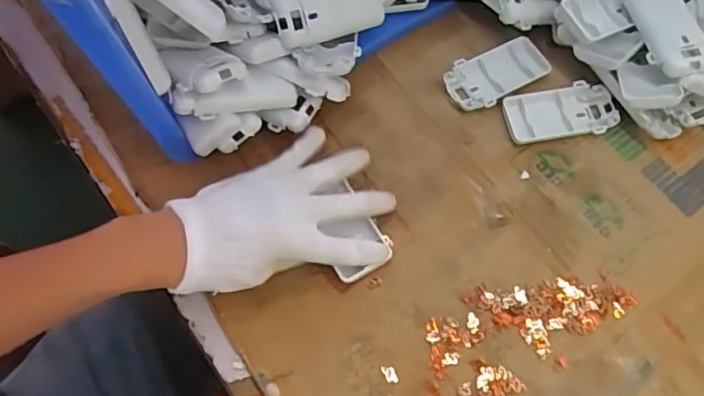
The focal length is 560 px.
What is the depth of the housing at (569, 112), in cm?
49.2
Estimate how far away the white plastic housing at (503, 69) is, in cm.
50.7
